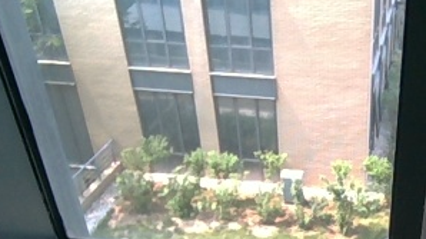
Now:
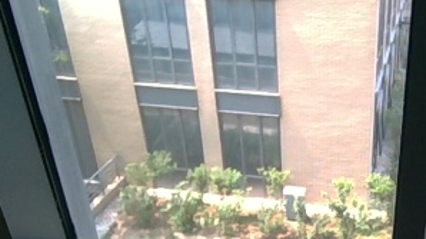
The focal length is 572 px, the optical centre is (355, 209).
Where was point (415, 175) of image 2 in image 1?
[413, 166]
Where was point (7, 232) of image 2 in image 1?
out of view
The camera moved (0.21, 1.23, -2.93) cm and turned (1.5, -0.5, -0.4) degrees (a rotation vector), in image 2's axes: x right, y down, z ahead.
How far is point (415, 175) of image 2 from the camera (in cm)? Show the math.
In image 1: (413, 166)
Lens distortion: small
Corrected for the turn = (413, 166) rotated by (-1.5, 0.5, 0.4) degrees = (418, 181)
Disparity in y = 181 - 175 = 6 px, too small to triangulate
Depth by eye ≈ 88.9 cm
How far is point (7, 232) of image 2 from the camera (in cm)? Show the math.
In image 1: out of view, so can't triangulate
Depth by eye ≈ 106.4 cm
